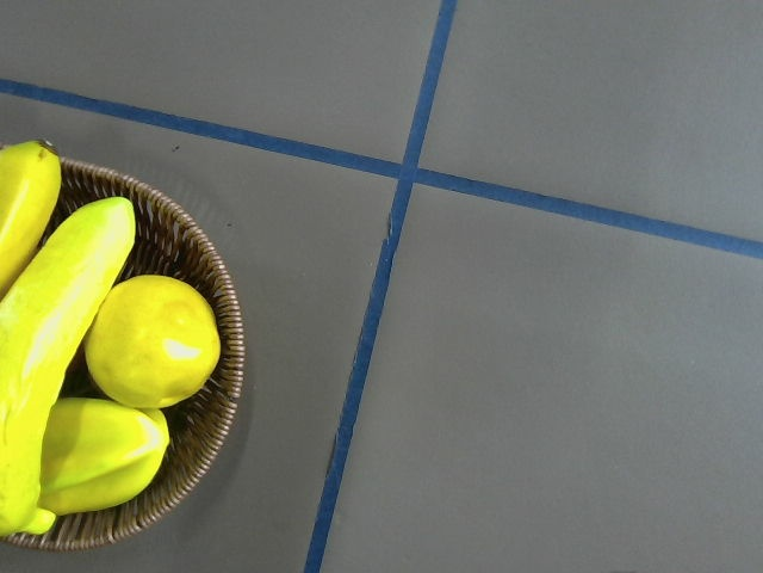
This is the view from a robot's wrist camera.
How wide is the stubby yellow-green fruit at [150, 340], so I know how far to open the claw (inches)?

2.7 inches

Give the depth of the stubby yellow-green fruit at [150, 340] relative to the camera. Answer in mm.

296 millimetres

